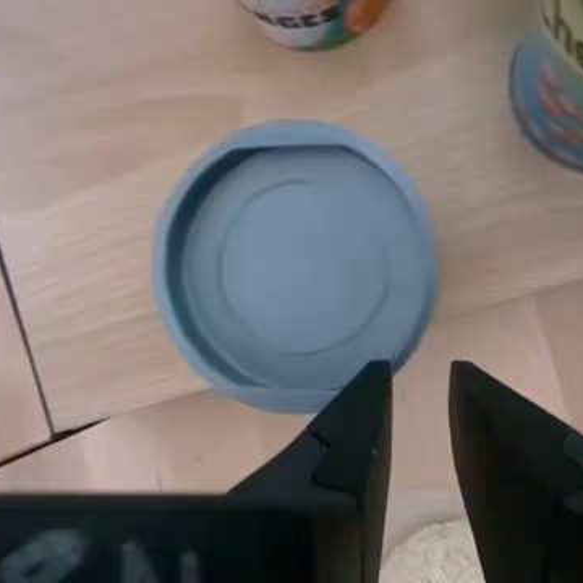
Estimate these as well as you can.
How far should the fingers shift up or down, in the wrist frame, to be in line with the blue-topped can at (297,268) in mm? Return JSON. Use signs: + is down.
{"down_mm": -18}
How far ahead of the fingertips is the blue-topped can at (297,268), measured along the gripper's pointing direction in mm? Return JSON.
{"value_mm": 20}
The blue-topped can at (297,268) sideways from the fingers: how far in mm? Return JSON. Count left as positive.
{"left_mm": 27}
